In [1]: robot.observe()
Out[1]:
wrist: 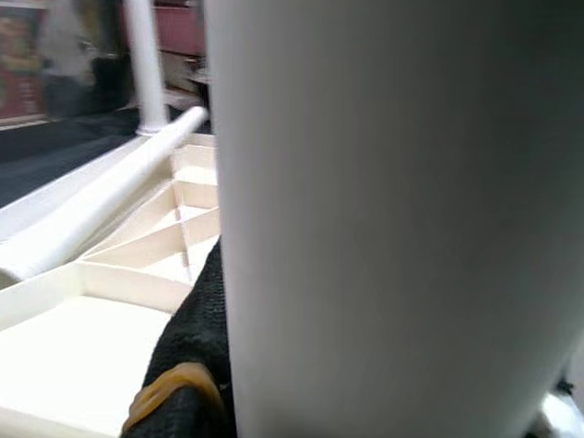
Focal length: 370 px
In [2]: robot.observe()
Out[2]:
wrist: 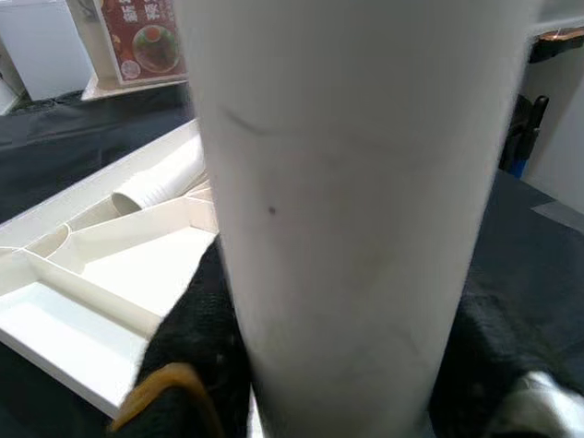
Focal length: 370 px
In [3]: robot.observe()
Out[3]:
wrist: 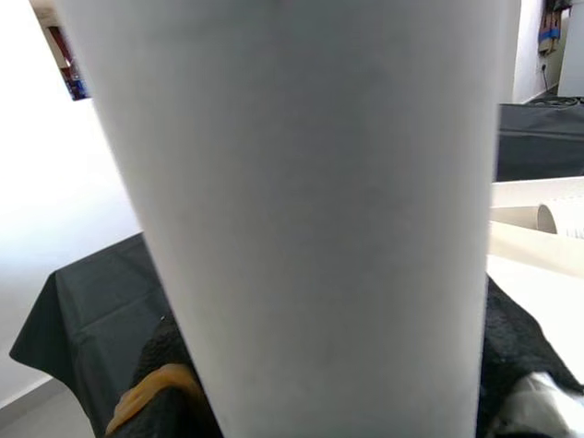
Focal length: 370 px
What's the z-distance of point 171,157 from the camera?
Approximately 4.9 centimeters.
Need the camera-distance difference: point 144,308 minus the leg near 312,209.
Approximately 31.0 centimeters.
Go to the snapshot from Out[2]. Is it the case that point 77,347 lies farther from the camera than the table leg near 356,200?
Yes.
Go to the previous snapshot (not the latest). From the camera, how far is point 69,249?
Approximately 29.1 centimeters.
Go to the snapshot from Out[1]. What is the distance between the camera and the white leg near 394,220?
Approximately 4.7 centimeters.
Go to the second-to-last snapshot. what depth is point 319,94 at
Approximately 4.7 centimeters.
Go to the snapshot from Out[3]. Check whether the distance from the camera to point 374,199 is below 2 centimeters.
No.
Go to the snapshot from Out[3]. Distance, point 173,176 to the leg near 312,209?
Approximately 1.9 centimeters.
